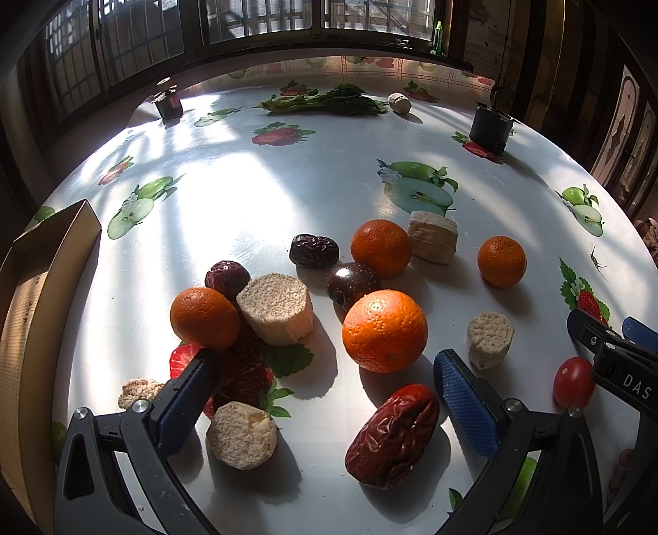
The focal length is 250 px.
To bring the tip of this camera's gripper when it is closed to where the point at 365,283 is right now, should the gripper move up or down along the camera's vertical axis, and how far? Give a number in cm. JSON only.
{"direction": "up", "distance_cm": 3.2}

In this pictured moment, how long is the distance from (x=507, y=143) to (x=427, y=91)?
23.5 cm

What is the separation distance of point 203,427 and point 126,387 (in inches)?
1.59

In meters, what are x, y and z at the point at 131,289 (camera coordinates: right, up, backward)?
(-0.134, -0.009, -0.135)

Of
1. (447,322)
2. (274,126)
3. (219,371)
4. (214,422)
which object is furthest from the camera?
(274,126)

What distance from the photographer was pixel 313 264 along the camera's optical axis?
0.444ft

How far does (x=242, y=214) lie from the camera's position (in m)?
0.173

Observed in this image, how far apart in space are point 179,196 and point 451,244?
22.1 cm

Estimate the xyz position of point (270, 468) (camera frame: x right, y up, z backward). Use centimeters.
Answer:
(-2.4, -8.1, -8.2)

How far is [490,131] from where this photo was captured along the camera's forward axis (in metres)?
0.249

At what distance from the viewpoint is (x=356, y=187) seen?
191 millimetres

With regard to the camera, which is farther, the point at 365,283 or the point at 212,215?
the point at 212,215

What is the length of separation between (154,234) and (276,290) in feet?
0.442

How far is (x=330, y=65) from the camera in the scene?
0.406 metres

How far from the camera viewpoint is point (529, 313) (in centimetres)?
12.3

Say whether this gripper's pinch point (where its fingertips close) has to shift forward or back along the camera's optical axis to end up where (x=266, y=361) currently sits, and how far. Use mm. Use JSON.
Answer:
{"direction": "back", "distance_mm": 18}

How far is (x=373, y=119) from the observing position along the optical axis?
0.982 feet

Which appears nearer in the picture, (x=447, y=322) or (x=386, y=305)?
(x=386, y=305)

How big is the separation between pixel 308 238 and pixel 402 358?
79 millimetres

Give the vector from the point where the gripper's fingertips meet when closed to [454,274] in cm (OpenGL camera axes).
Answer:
(7.8, 3.6, -1.1)

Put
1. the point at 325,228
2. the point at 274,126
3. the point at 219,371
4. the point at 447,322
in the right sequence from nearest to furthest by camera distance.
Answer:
the point at 219,371 < the point at 447,322 < the point at 325,228 < the point at 274,126

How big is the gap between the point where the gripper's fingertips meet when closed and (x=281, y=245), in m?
0.066

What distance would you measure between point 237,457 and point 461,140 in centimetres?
39.7

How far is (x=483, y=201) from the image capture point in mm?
190

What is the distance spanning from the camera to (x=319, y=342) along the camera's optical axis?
119 mm

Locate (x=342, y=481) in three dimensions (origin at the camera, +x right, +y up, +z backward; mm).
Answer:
(6, -85, -79)

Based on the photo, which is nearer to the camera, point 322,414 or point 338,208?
point 322,414
